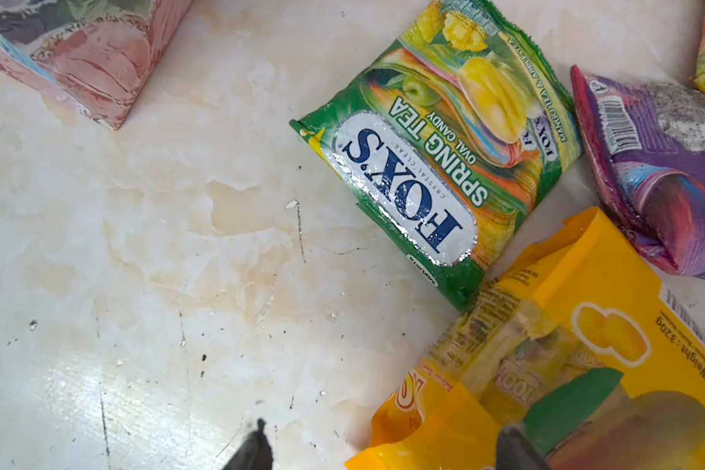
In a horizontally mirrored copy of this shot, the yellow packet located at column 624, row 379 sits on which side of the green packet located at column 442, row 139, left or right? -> left
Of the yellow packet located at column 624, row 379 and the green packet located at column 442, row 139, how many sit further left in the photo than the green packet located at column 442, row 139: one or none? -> none
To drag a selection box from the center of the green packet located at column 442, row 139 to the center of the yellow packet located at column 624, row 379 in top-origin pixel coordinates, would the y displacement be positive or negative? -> positive
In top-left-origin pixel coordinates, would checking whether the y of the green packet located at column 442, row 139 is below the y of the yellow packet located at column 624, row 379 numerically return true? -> yes
